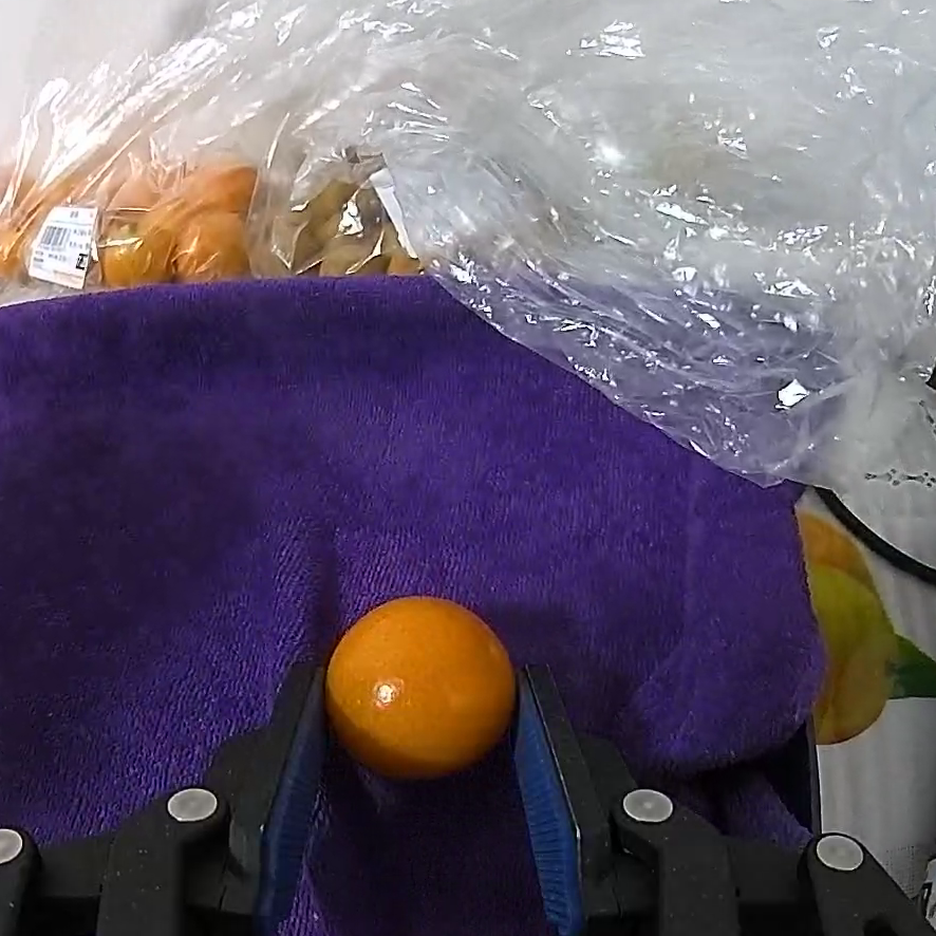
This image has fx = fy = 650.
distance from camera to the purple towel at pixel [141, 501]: 0.17 m
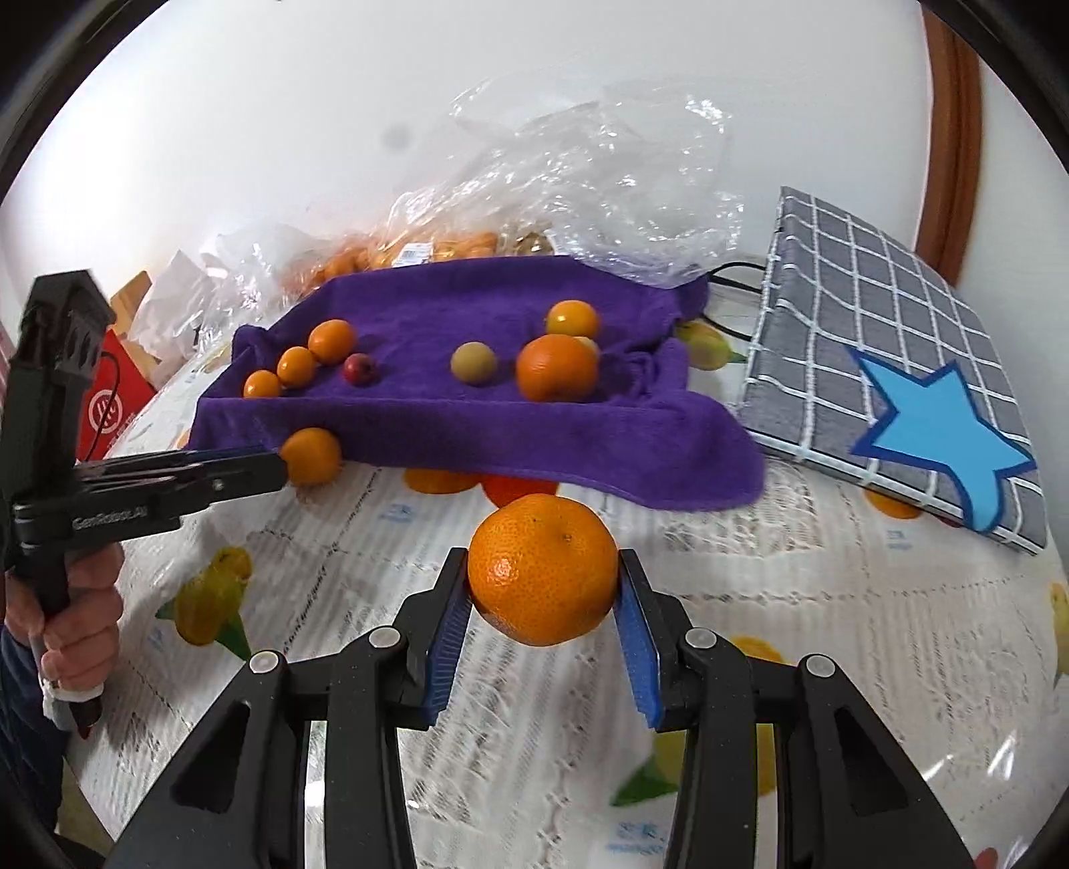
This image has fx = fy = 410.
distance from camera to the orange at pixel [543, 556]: 0.10 m
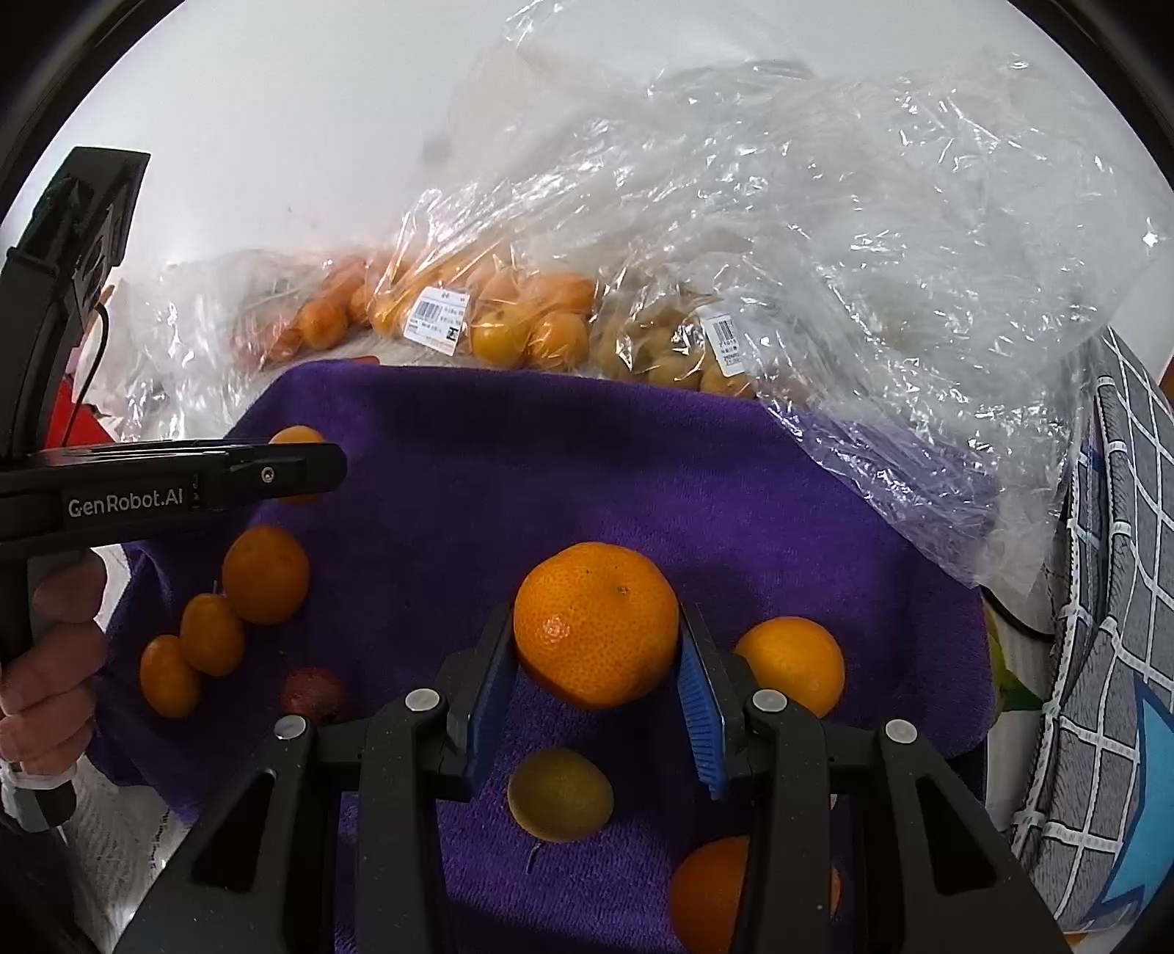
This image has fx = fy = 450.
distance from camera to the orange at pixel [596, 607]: 0.10 m
